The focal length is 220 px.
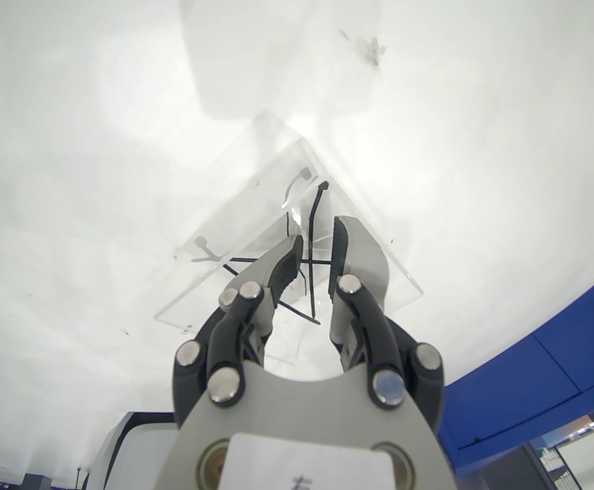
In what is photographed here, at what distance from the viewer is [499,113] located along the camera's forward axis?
0.334 feet

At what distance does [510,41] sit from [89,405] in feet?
1.483

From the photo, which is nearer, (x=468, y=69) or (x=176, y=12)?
(x=176, y=12)

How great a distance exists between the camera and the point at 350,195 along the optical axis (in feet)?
0.385

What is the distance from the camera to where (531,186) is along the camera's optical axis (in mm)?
137

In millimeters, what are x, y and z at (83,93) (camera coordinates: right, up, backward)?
(-78, 51, -73)

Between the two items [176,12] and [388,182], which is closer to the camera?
[176,12]

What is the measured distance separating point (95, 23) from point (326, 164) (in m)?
0.096

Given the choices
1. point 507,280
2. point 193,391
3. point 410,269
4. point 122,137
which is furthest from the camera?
point 507,280

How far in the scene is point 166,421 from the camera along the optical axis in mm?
423

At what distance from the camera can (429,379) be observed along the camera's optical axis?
6.3 centimetres

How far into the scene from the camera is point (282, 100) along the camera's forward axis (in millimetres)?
86

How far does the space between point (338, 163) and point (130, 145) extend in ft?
0.292

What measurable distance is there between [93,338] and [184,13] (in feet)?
0.688

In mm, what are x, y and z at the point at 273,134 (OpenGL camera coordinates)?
(-11, 42, -93)

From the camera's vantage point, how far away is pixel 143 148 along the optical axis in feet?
0.287

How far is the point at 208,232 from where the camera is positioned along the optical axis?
117mm

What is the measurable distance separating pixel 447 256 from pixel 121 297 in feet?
0.736

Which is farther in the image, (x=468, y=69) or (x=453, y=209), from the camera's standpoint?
(x=453, y=209)

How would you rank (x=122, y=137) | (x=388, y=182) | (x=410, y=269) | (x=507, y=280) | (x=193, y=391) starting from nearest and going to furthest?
1. (x=193, y=391)
2. (x=122, y=137)
3. (x=388, y=182)
4. (x=410, y=269)
5. (x=507, y=280)

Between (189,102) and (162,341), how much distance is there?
0.568 feet

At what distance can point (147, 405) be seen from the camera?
24.5 cm

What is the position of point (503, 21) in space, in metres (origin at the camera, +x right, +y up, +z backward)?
(0.080, 0.084, -0.078)
